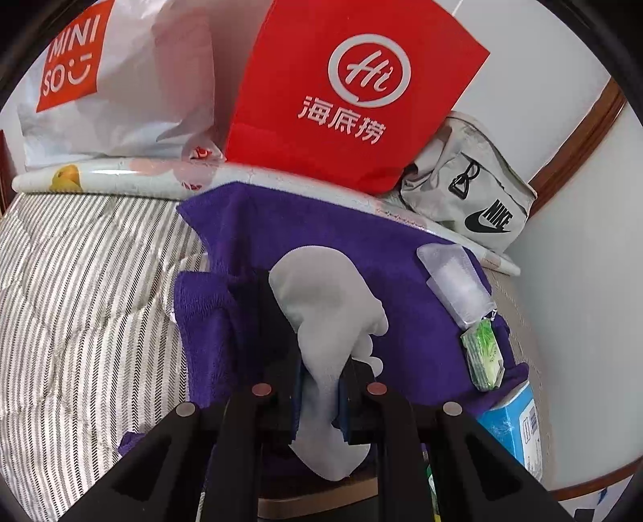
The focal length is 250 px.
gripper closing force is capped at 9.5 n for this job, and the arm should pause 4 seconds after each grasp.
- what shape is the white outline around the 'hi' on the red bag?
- it's a circle.
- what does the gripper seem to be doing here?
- it seems to be picking up or moving a pale piece of soft fabric over a purple cloth.
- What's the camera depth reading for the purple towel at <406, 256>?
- The depth is 265 millimeters.
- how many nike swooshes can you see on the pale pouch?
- there is one swoosh.
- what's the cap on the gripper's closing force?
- the closing force is capped at 9.5 n.
